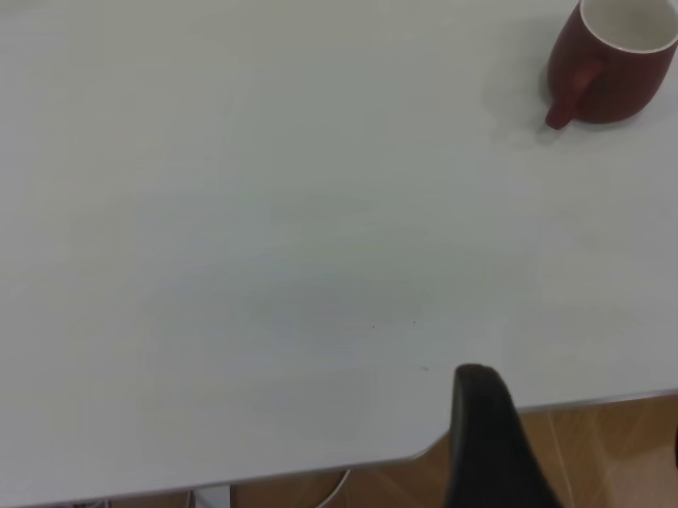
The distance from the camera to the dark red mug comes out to fifty-one centimetres.
